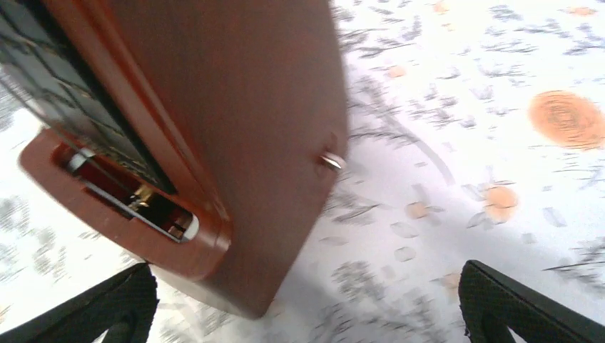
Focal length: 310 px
what depth is the small reddish-brown wooden pyramid metronome at <202, 199> at
Use cm. Roughly is fine.
8 cm.
What's the horizontal offset of the small reddish-brown wooden pyramid metronome at <202, 199> from the tool tip in this view, in cm? Roughly is fine.
Left by 3 cm.
In the wrist camera image, does the gripper need to move up or down to point straight at the small reddish-brown wooden pyramid metronome at <202, 199>?
Up.
